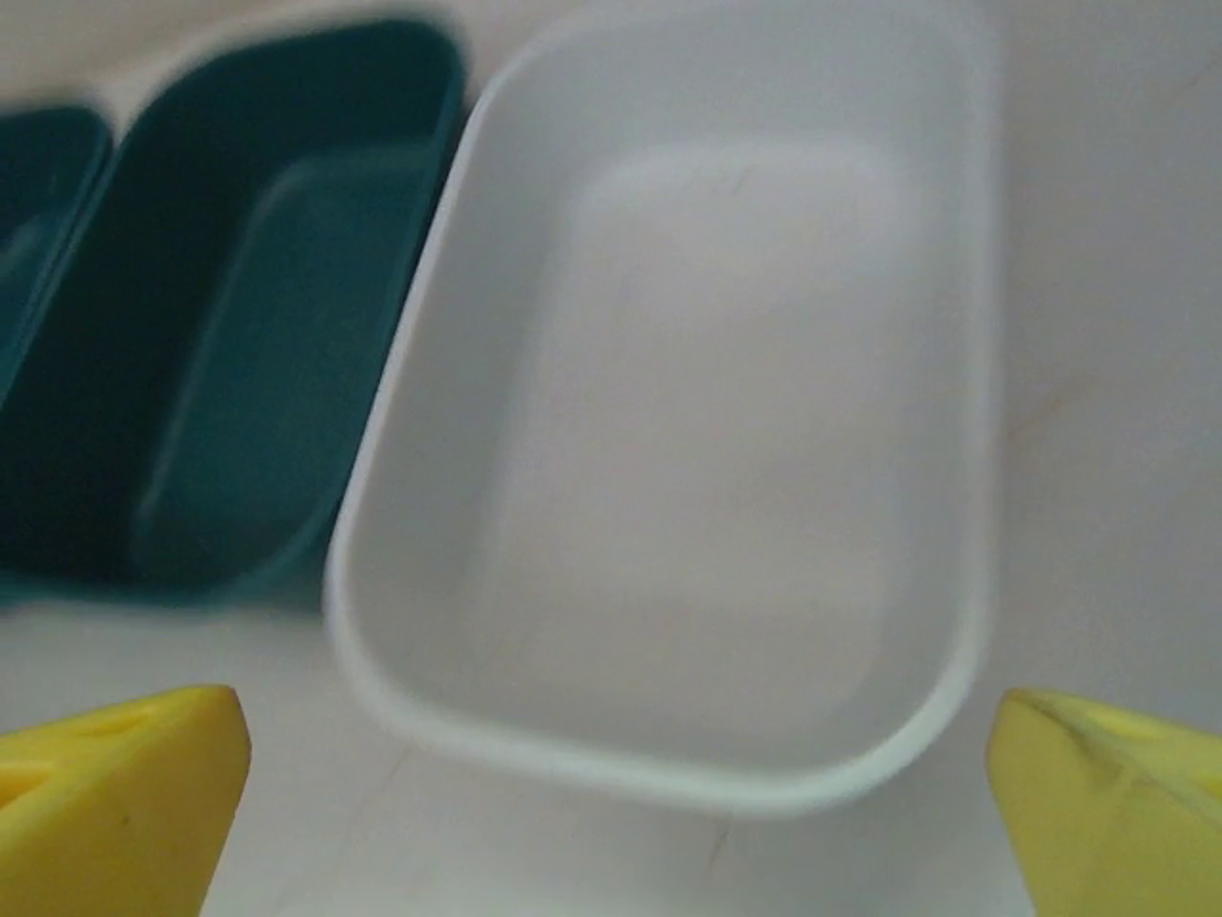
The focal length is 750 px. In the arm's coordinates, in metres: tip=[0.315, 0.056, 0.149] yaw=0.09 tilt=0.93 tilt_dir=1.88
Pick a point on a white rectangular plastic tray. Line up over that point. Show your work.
White rectangular plastic tray: at (663, 545)
Where the gripper would land: (711, 757)
Offset right in the image ≈ -0.022 m
Offset up in the image ≈ 0.067 m
Image right, in the arm's axes = (cos(yaw), sin(yaw)) = (cos(0.09), sin(0.09)) = (0.996, 0.090)
Image up, in the arm's axes = (-sin(yaw), cos(yaw)) = (-0.090, 0.996)
Move = offset right × image right + offset up × image up = -0.022 × (0.996, 0.090) + 0.067 × (-0.090, 0.996) = (-0.028, 0.065) m
New position = tip + move = (0.315, 0.056) + (-0.028, 0.065) = (0.287, 0.121) m
Length of the move = √((-0.028)² + 0.065²) = 0.071 m
Lined up before the move (within 0.02 m)? 0.071 ≥ 0.02, so no
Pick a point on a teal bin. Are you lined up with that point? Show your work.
Teal bin: at (197, 352)
Where the gripper would land: (711, 757)
Offset right in the image ≈ -0.233 m
Offset up in the image ≈ 0.174 m
Image right, in the arm's axes = (cos(yaw), sin(yaw)) = (cos(0.09), sin(0.09)) = (0.996, 0.090)
Image up, in the arm's axes = (-sin(yaw), cos(yaw)) = (-0.090, 0.996)
Move = offset right × image right + offset up × image up = -0.233 × (0.996, 0.090) + 0.174 × (-0.090, 0.996) = (-0.248, 0.152) m
New position = tip + move = (0.315, 0.056) + (-0.248, 0.152) = (0.067, 0.208) m
Length of the move = √((-0.248)² + 0.152²) = 0.291 m
Lined up (within 0.02 m)? 0.291 ≥ 0.02, so no
